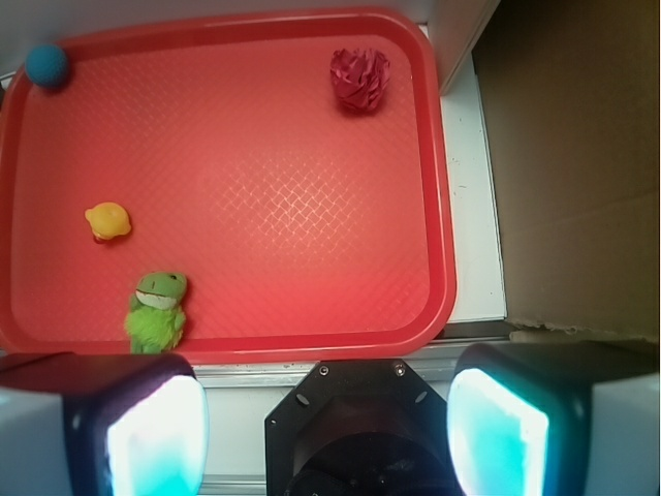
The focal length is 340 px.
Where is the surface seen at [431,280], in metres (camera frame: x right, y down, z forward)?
(0.108, 0.025, 0.312)

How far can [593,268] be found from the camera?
0.205m

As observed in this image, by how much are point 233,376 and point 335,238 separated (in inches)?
6.24

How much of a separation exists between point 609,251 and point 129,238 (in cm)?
37.6

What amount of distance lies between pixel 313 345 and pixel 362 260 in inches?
3.48

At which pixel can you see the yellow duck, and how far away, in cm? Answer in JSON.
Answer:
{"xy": [108, 221], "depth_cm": 30.3}

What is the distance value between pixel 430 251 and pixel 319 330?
0.410 ft

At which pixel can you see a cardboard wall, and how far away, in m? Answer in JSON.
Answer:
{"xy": [578, 155], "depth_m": 0.208}

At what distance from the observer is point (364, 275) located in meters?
0.315

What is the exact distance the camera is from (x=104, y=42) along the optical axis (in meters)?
0.326

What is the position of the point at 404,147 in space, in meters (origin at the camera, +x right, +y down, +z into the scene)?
(0.087, -0.102, 0.328)

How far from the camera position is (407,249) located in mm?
318

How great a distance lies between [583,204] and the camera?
209 mm

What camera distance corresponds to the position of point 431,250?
1.027ft

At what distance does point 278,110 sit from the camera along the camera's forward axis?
1.088 feet

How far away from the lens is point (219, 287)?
314mm
